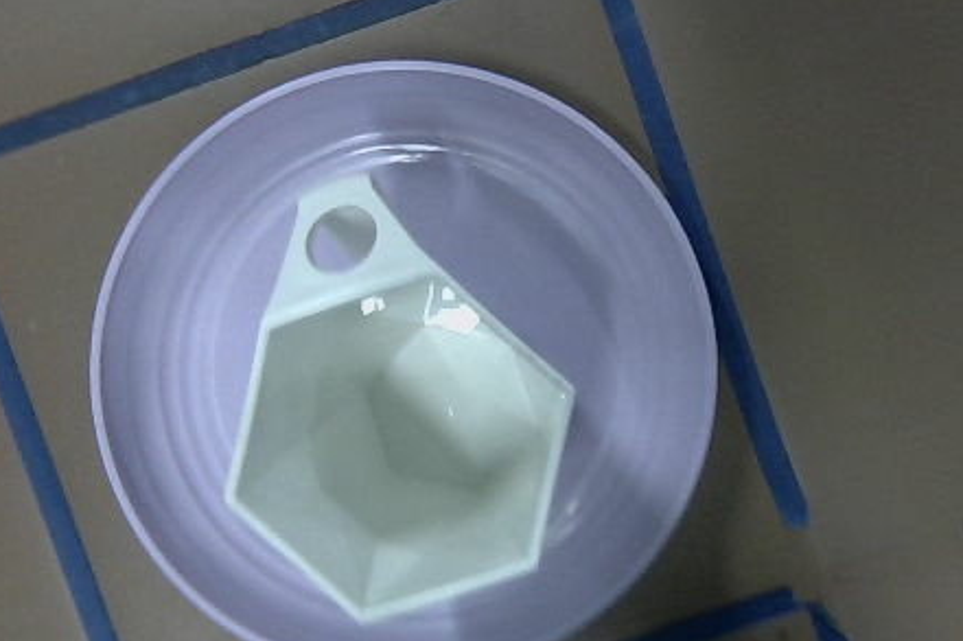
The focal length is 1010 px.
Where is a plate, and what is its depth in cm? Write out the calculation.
Position in the image: (502, 180)
Endpoints: (123, 510), (681, 231)
Apparent size = sqrt((681 - 123)^2 + (510 - 231)^2) = 624 px
Physical size ≈ 19.8 cm
Depth = focal length * physical size / apparent size = 1010 * 19.8 / 624 = 32.0 cm
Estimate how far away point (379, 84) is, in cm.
32.8
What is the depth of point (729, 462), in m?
0.350
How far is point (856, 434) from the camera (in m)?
0.350
